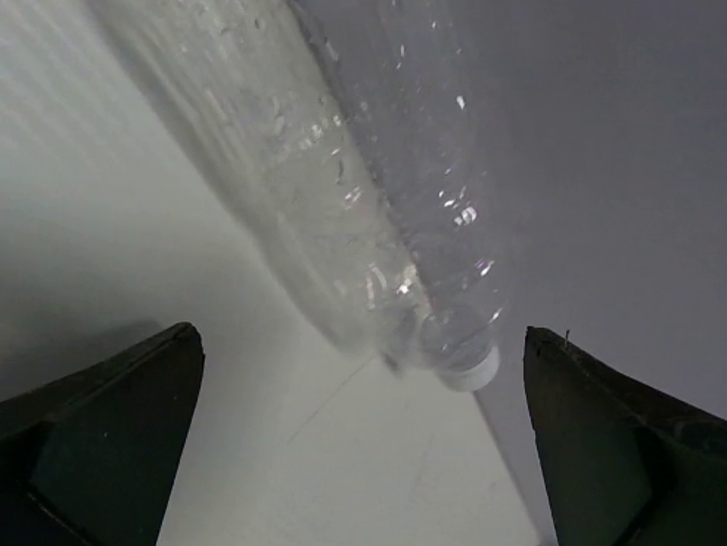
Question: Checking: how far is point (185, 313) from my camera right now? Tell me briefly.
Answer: Approximately 163 mm.

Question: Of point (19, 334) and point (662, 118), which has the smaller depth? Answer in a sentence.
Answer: Point (19, 334) is nearer.

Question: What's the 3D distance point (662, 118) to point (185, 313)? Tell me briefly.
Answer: Roughly 142 mm in a straight line.

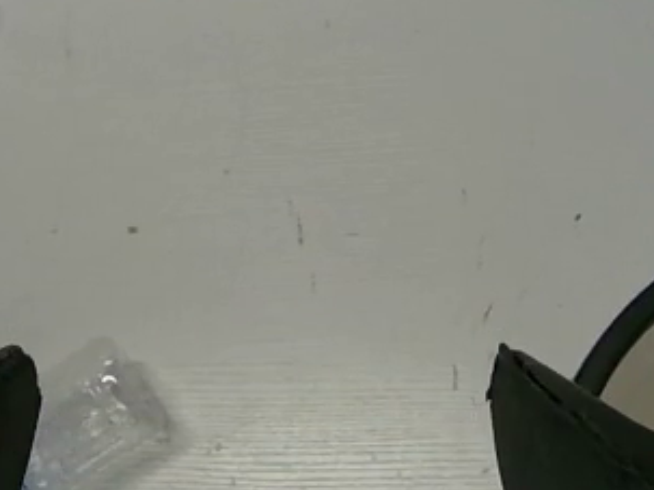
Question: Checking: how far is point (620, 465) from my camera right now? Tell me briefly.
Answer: Approximately 93 mm.

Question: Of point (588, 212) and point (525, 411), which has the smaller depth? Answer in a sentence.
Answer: Point (525, 411) is nearer.

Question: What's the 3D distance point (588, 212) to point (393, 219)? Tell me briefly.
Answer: Roughly 119 mm in a straight line.

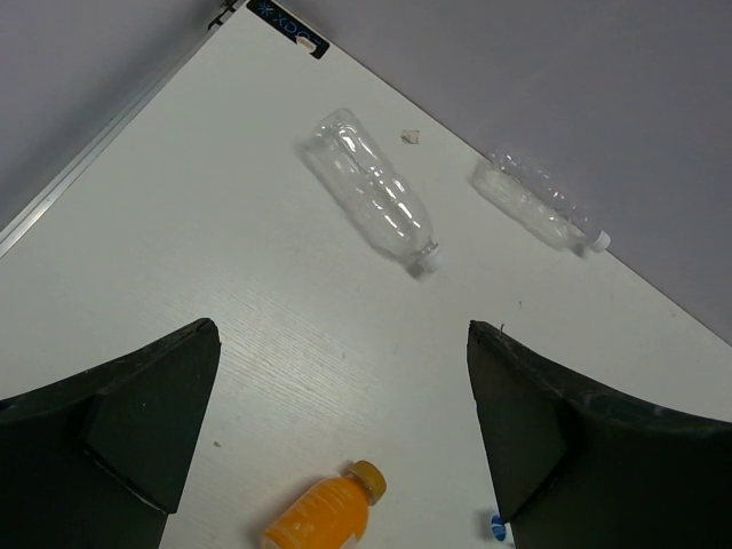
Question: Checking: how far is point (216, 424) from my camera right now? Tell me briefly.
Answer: Approximately 423 mm.

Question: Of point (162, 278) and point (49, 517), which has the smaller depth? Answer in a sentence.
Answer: Point (49, 517) is nearer.

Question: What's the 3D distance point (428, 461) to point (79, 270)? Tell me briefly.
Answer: Roughly 403 mm in a straight line.

